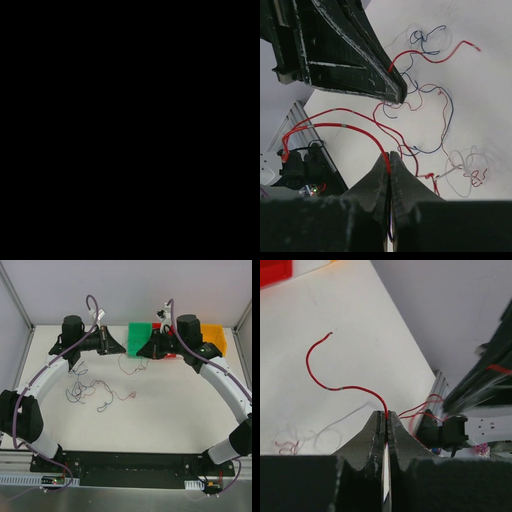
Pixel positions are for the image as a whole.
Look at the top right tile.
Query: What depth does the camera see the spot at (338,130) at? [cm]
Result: 64.4 cm
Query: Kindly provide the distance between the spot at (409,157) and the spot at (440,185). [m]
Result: 0.089 m
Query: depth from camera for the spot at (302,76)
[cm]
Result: 20.8 cm
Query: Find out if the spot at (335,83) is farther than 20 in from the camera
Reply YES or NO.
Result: NO
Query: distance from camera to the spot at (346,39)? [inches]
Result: 7.0 in
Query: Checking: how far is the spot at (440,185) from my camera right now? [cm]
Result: 42.6 cm
